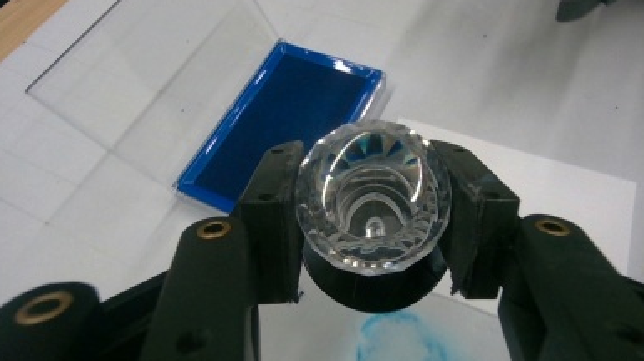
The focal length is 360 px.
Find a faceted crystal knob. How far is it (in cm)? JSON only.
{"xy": [372, 194], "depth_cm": 10.2}
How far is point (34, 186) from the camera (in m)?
0.251
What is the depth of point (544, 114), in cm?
24.2
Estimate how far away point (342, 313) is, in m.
0.198
